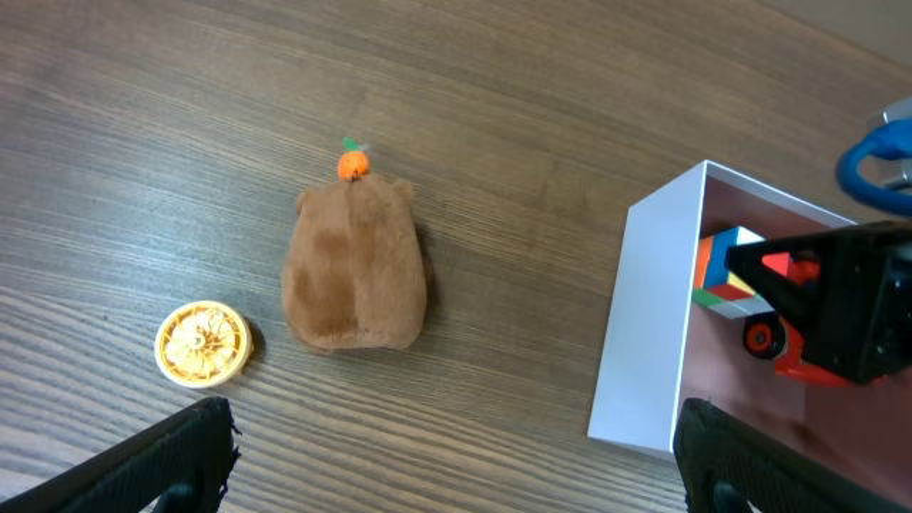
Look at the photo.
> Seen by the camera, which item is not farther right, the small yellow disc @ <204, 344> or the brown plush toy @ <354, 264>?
The small yellow disc.
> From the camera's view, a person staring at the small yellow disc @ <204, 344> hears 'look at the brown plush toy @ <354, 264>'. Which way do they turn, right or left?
Right.
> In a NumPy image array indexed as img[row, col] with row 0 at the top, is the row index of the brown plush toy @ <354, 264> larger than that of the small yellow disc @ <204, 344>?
No.
